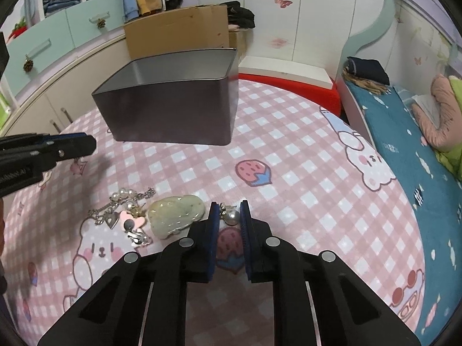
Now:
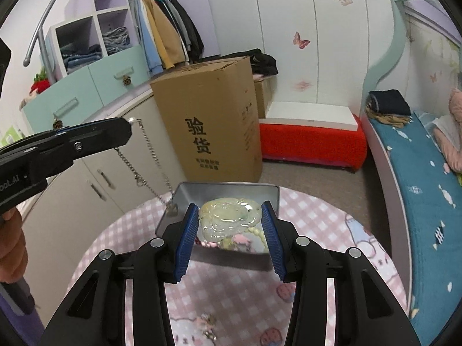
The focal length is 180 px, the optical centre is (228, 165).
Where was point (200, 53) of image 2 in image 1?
[177, 4]
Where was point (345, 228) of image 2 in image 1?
[320, 116]
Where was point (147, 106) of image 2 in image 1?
[118, 47]
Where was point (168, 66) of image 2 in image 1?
[144, 11]
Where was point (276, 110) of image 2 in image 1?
[249, 62]
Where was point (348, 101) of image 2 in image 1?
[325, 63]
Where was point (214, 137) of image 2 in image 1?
hidden
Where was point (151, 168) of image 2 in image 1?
hidden
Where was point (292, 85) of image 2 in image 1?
[268, 41]
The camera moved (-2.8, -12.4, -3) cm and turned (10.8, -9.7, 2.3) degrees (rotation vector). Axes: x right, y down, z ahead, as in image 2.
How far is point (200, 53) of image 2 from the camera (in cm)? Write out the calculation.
Same point in image 1: (177, 4)
Lens distortion: too large to triangulate
Estimated depth: about 113.9 cm
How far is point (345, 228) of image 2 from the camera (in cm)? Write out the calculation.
Same point in image 1: (320, 116)
Lens distortion: too large to triangulate
Estimated depth: about 21.3 cm
